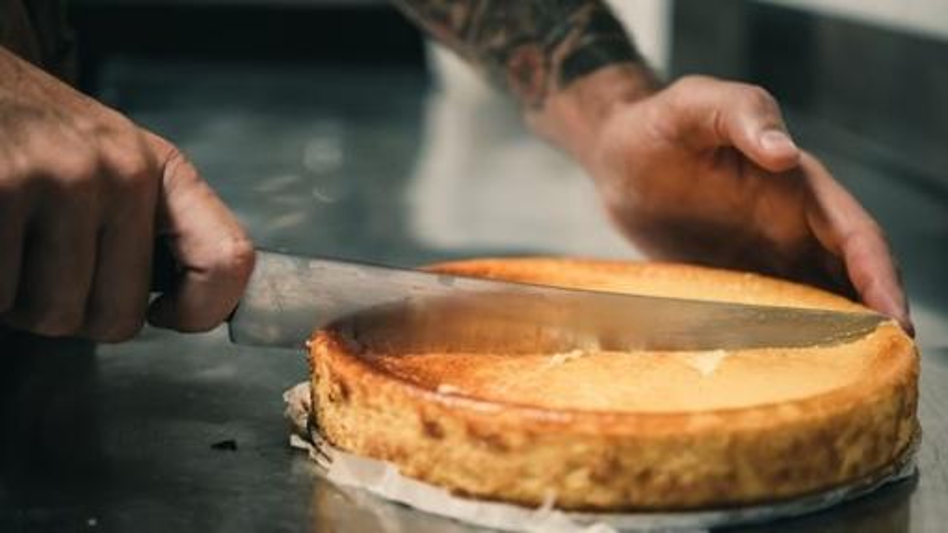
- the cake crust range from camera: 85.1 cm
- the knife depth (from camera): 95.5 cm
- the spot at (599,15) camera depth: 139.2 cm
